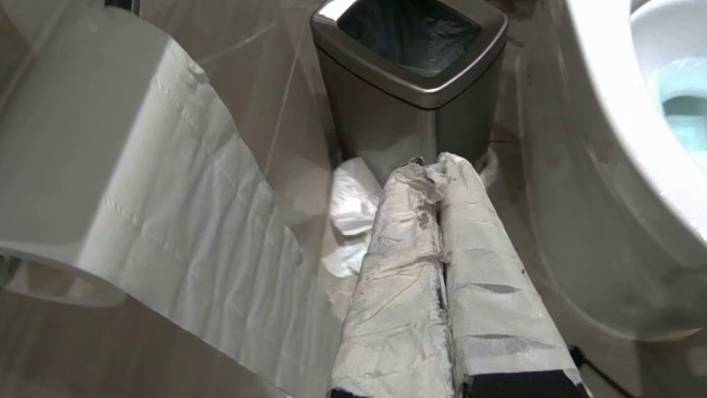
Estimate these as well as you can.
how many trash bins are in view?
just one
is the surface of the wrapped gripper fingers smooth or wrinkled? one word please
wrinkled
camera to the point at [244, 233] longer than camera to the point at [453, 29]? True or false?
false
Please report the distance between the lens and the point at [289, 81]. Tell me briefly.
About 66.2 cm from the camera.
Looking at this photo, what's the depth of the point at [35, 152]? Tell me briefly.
About 17.6 cm.
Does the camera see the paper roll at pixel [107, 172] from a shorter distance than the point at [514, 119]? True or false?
true
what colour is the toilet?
white
